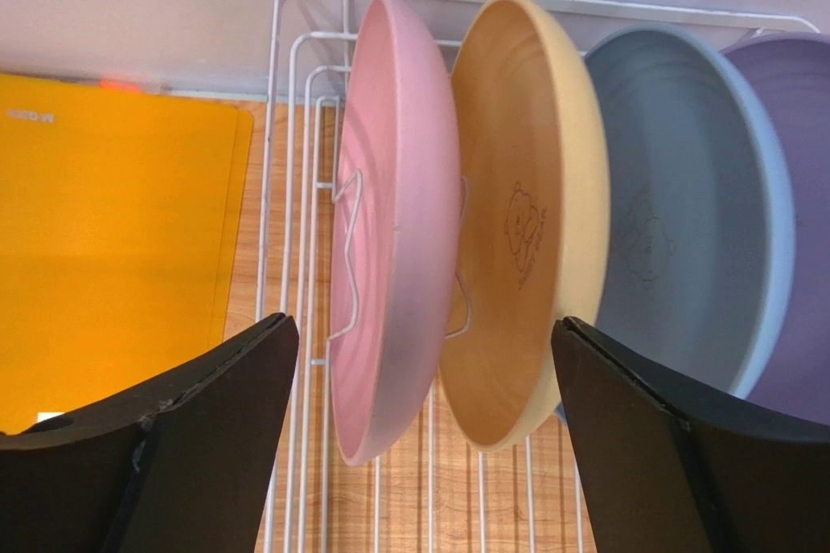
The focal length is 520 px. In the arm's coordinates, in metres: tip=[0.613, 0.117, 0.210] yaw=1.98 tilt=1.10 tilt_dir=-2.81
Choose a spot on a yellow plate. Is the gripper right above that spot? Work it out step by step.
Yellow plate: at (566, 218)
Spot straight below the gripper: (418, 322)
Offset right in the picture ≈ 0.042 m
Offset up in the picture ≈ 0.030 m
Picture right, in the arm's axes = (cos(yaw), sin(yaw)) = (cos(1.98), sin(1.98)) = (-0.398, 0.917)
Picture up, in the arm's axes = (-sin(yaw), cos(yaw)) = (-0.917, -0.398)
Move = offset right · picture right + offset up · picture up = 0.042 · (-0.398, 0.917) + 0.030 · (-0.917, -0.398) = (-0.044, 0.027) m
Target = tip + move = (0.613, 0.117) + (-0.044, 0.027) = (0.569, 0.144) m
Distance to move = √((-0.044)² + 0.027²) = 0.052 m
Lined up (within 0.02 m)? 0.052 ≥ 0.02, so no
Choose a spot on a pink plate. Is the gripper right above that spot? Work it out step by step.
Pink plate: at (398, 180)
Spot straight below the gripper: (418, 322)
Offset right in the picture ≈ -0.007 m
Offset up in the picture ≈ 0.039 m
Picture right, in the arm's axes = (cos(yaw), sin(yaw)) = (cos(1.98), sin(1.98)) = (-0.398, 0.917)
Picture up, in the arm's axes = (-sin(yaw), cos(yaw)) = (-0.917, -0.398)
Move = offset right · picture right + offset up · picture up = -0.007 · (-0.398, 0.917) + 0.039 · (-0.917, -0.398) = (-0.033, -0.022) m
Target = tip + move = (0.613, 0.117) + (-0.033, -0.022) = (0.580, 0.095) m
Distance to move = √((-0.033)² + (-0.022)²) = 0.040 m
Lined up (within 0.02 m)? 0.040 ≥ 0.02, so no
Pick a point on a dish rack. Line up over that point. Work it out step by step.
Dish rack: at (448, 485)
Spot straight below the gripper: (418, 322)
Offset right in the picture ≈ 0.043 m
Offset up in the picture ≈ -0.083 m
Picture right, in the arm's axes = (cos(yaw), sin(yaw)) = (cos(1.98), sin(1.98)) = (-0.398, 0.917)
Picture up, in the arm's axes = (-sin(yaw), cos(yaw)) = (-0.917, -0.398)
Move = offset right · picture right + offset up · picture up = 0.043 · (-0.398, 0.917) + (-0.083) · (-0.917, -0.398) = (0.059, 0.072) m
Target = tip + move = (0.613, 0.117) + (0.059, 0.072) = (0.672, 0.189) m
Distance to move = √(0.059² + 0.072²) = 0.093 m
Lined up already (within 0.02 m)? 0.093 ≥ 0.02, so no
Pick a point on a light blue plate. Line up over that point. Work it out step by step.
Light blue plate: at (695, 298)
Spot straight below the gripper: (418, 322)
Offset right in the picture ≈ 0.114 m
Offset up in the picture ≈ 0.014 m
Picture right, in the arm's axes = (cos(yaw), sin(yaw)) = (cos(1.98), sin(1.98)) = (-0.398, 0.917)
Picture up, in the arm's axes = (-sin(yaw), cos(yaw)) = (-0.917, -0.398)
Move = offset right · picture right + offset up · picture up = 0.114 · (-0.398, 0.917) + 0.014 · (-0.917, -0.398) = (-0.058, 0.099) m
Target = tip + move = (0.613, 0.117) + (-0.058, 0.099) = (0.555, 0.216) m
Distance to move = √((-0.058)² + 0.099²) = 0.115 m
Lined up already (within 0.02 m)? 0.115 ≥ 0.02, so no
